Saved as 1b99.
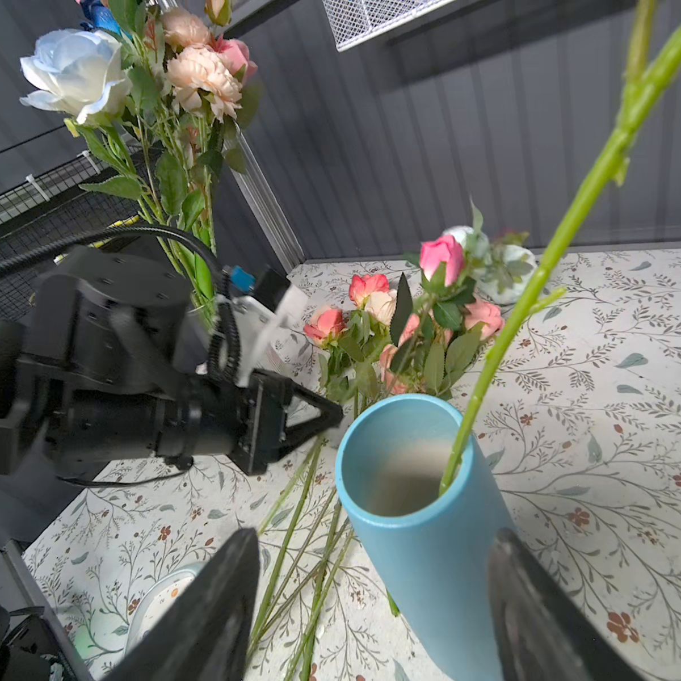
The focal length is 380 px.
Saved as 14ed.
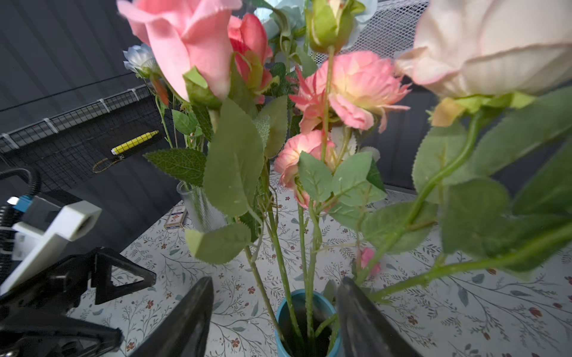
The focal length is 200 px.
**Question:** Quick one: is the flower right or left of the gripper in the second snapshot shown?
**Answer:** Right

